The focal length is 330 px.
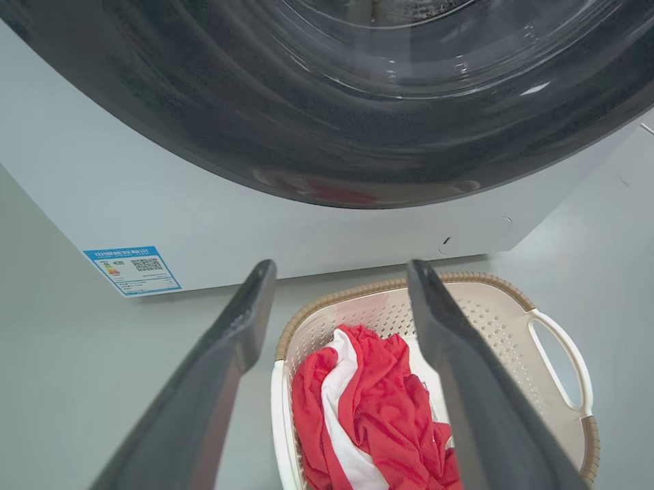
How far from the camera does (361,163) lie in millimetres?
283

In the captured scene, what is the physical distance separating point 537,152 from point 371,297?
0.742ft

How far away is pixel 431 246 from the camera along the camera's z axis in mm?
492

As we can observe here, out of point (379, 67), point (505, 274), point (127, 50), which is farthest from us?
point (505, 274)

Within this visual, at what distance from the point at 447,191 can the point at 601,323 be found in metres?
0.516

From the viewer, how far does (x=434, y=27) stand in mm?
262

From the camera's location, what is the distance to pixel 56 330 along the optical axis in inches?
17.02

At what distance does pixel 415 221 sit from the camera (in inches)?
16.80

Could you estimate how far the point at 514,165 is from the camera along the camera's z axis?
30.5 centimetres

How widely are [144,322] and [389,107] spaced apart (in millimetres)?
412

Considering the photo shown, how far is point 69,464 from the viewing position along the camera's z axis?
348 millimetres

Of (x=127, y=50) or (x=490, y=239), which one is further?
(x=490, y=239)

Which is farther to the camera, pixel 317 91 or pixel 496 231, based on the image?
pixel 496 231

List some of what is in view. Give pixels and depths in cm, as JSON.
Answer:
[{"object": "basket", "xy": [501, 320], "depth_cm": 39.6}]

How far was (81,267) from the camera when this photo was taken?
19.19 inches

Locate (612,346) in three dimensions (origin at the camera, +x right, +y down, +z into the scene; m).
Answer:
(0.511, 0.180, 0.552)

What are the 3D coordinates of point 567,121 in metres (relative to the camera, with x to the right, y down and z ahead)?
(0.211, -0.109, 0.282)

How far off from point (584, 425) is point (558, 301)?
350 mm
